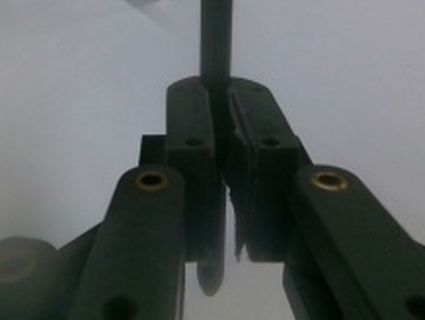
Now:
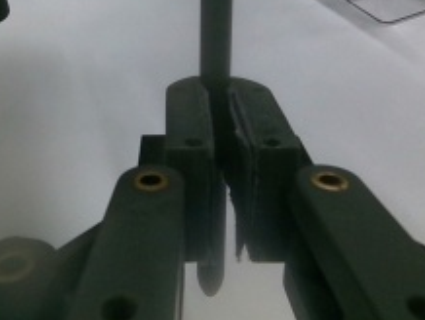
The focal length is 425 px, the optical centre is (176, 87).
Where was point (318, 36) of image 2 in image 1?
[101, 17]
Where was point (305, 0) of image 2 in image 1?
out of view
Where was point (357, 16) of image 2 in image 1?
out of view
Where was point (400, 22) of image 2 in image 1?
out of view
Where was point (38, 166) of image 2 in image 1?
out of view
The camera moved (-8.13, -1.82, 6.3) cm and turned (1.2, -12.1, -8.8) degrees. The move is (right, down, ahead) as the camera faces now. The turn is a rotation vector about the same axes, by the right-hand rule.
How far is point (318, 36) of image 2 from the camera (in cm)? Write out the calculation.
In image 1: (101, 17)
Lens distortion: small
With the camera's turn undone = (101, 17) rotated by (-1.2, 12.1, 8.8) degrees = (202, 23)
Shift in x = 202 - 318 = -116 px
Pixels from centre = 202 - 176 = 26 px
Depth = (focal length * move right - pixels from centre * move ahead) / shift = (425 * (-8.13) - 26 * 6.3) / (-116) = (-3455.25 - 163.8) / (-116) = -3619.05 / (-116) = 31.2 cm
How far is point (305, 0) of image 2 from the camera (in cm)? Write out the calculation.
In image 1: out of view, so can't triangulate
Depth ≈ 35.2 cm
